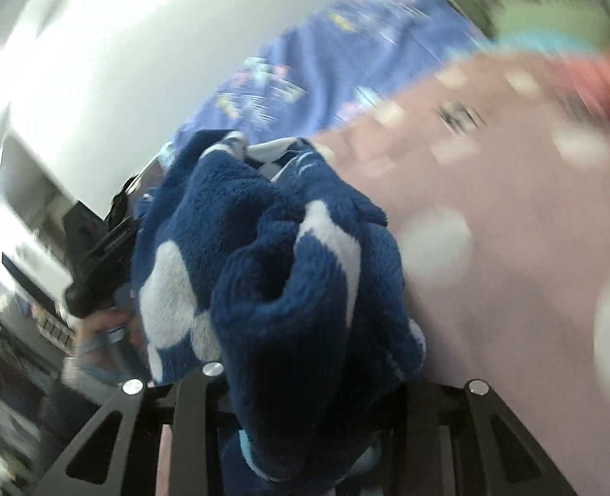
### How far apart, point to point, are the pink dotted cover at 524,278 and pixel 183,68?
145.5 cm

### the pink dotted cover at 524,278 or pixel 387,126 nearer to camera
the pink dotted cover at 524,278

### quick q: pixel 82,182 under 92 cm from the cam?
no

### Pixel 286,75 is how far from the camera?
89.0 cm

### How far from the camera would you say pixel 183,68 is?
101.2 cm

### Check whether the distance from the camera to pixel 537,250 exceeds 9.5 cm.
yes

